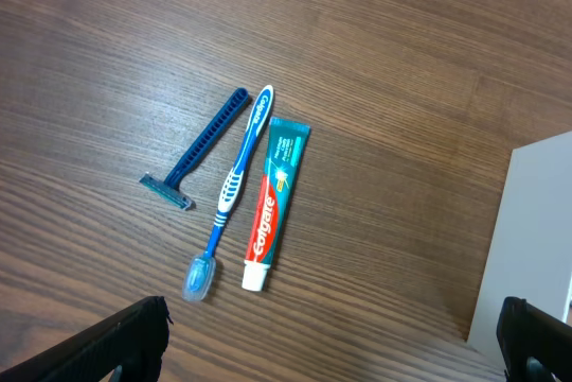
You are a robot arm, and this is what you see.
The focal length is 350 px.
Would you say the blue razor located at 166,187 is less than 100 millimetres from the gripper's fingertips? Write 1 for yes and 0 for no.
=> 0
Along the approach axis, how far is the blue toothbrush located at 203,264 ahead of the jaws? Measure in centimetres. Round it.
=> 15 centimetres
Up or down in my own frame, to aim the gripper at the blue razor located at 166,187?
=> Down
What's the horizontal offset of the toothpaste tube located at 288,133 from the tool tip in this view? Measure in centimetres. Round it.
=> Left by 4 centimetres
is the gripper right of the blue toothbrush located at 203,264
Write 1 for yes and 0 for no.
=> 1
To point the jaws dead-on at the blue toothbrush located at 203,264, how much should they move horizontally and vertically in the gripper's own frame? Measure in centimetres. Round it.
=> Left by 10 centimetres / down by 10 centimetres
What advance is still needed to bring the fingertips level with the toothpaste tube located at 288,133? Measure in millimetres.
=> 216 millimetres
